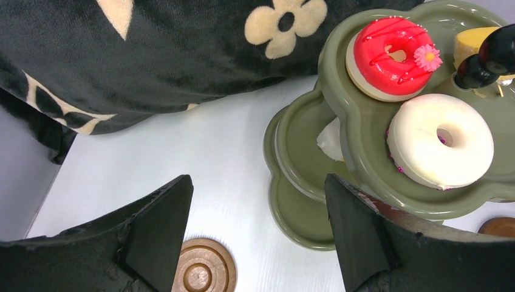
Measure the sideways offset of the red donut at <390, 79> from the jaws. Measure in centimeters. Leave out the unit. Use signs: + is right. 9.5
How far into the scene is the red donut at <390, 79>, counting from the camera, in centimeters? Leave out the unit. 18.8
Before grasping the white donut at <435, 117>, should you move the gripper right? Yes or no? Yes.
